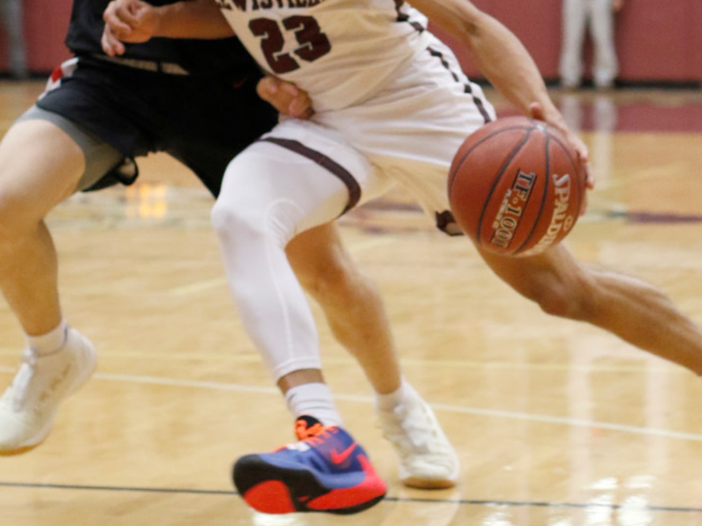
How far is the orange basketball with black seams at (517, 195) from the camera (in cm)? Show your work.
Edge pixels: (516, 116), (516, 255)
Real size ≈ 29.6 cm
Apparent size = 255 − 116 = 139 px
Focal length ≈ 1590 px
Depth = focal length × real size ÷ apparent size = 1590 × 29.6 ÷ 139 = 338.6 cm
